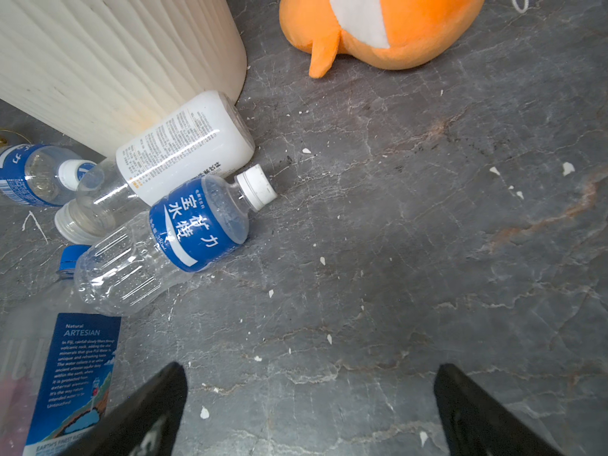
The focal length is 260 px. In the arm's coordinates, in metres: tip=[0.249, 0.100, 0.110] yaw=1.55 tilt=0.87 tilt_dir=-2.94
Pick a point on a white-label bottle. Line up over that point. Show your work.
White-label bottle: at (188, 150)
Where the gripper would land: (342, 355)
Offset right in the image ≈ -0.113 m
Offset up in the image ≈ 0.146 m
Image right, in the arm's axes = (cos(yaw), sin(yaw)) = (cos(1.55), sin(1.55)) = (0.021, 1.000)
Image up, in the arm's axes = (-sin(yaw), cos(yaw)) = (-1.000, 0.021)
Move = offset right * image right + offset up * image up = -0.113 * (0.021, 1.000) + 0.146 * (-1.000, 0.021) = (-0.148, -0.110) m
New position = tip + move = (0.249, 0.100) + (-0.148, -0.110) = (0.101, -0.010) m
Length of the move = sqrt((-0.148)^2 + (-0.110)^2) = 0.184 m
Lined up already (within 0.02 m)? 0.184 >= 0.02, so no
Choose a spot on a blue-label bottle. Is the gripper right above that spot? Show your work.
Blue-label bottle: at (184, 233)
Where the gripper would land: (342, 355)
Offset right in the image ≈ -0.104 m
Offset up in the image ≈ 0.078 m
Image right, in the arm's axes = (cos(yaw), sin(yaw)) = (cos(1.55), sin(1.55)) = (0.021, 1.000)
Image up, in the arm's axes = (-sin(yaw), cos(yaw)) = (-1.000, 0.021)
Move = offset right * image right + offset up * image up = -0.104 * (0.021, 1.000) + 0.078 * (-1.000, 0.021) = (-0.080, -0.102) m
New position = tip + move = (0.249, 0.100) + (-0.080, -0.102) = (0.169, -0.002) m
Length of the move = sqrt((-0.080)^2 + (-0.102)^2) = 0.130 m
Lined up (within 0.02 m)? 0.130 >= 0.02, so no
